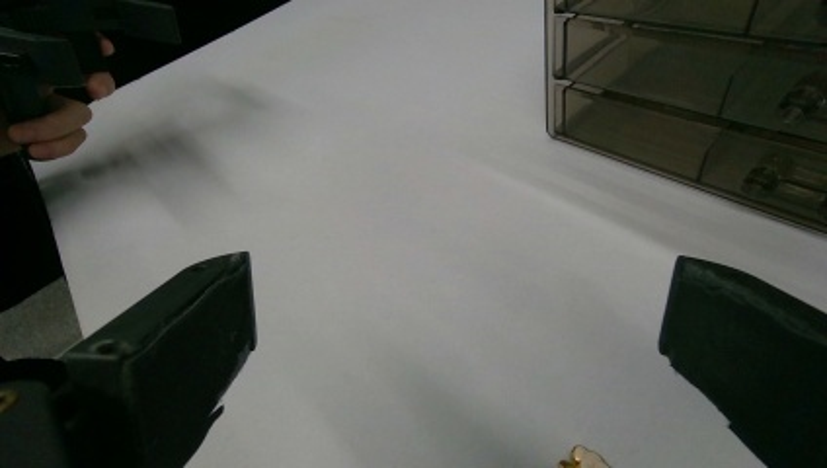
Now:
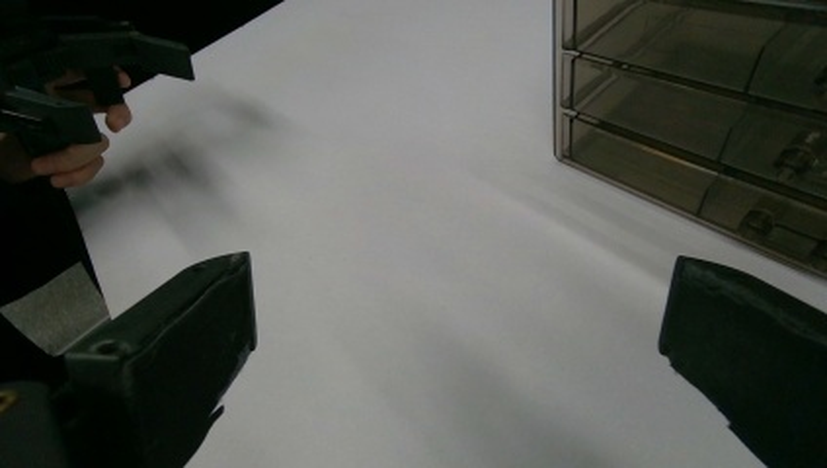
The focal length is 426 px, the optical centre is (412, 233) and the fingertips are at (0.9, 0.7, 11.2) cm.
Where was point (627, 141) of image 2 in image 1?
[624, 106]
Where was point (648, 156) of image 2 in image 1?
[646, 121]
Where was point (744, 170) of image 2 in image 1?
[745, 123]
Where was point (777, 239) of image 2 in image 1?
[783, 194]
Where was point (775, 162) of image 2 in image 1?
[780, 104]
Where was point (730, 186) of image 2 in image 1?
[732, 141]
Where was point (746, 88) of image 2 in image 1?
[746, 29]
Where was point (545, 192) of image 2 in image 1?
[539, 168]
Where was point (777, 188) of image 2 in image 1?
[781, 138]
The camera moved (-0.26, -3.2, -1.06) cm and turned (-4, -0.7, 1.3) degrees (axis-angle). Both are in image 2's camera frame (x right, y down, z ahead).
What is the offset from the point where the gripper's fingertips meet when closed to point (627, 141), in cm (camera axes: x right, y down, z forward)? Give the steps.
Same point in image 1: (624, 106)
Lens distortion: small
Without the rotation = (624, 106) rotated by (4, 0.7, -1.3) degrees = (632, 67)
Disparity in y = 67 - 141 = -74 px
Pixels from centre = 67 - 233 = -166 px
Depth = (focal length · move down - pixels from centre · move ahead) / disparity = (426 · (-3.2) - (-166) · (-1.06)) / (-74) = (-1363.2 - 175.96) / (-74) = -1539.16 / (-74) = 20.8 cm
Right of the camera = (x - centre x) · depth / focal length = (627 - 412) · 20.8 / 426 = 10.5 cm
Down from the camera = (y - centre y) · depth / focal length = (141 - 233) · 20.8 / 426 = -4.5 cm
From the fingertips = (right, down, depth) - fingertips = (10.5, -4.5, 20.8) - (0.9, 0.7, 11.2) = (9.6, -5.2, 9.6) cm
Would the fingertips close on that exact spot? no
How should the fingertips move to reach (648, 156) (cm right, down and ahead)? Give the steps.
Same point in image 1: (646, 121)
Lens distortion: small
Without the rotation = (646, 121) rotated by (4, 0.7, -1.3) degrees = (655, 82)
Disparity in y = 82 - 156 = -74 px
Pixels from centre = 82 - 233 = -151 px
Depth = (focal length · move down - pixels from centre · move ahead) / disparity = (426 · (-3.2) - (-151) · (-1.06)) / (-74) = (-1363.2 - 160.06) / (-74) = -1523.26 / (-74) = 20.6 cm
Right of the camera = (x - centre x) · depth / focal length = (648 - 412) · 20.6 / 426 = 11.4 cm
Down from the camera = (y - centre y) · depth / focal length = (156 - 233) · 20.6 / 426 = -3.7 cm
From the fingertips = (right, down, depth) - fingertips = (11.4, -3.7, 20.6) - (0.9, 0.7, 11.2) = (10.5, -4.4, 9.4) cm
Would the fingertips close on that exact spot? no
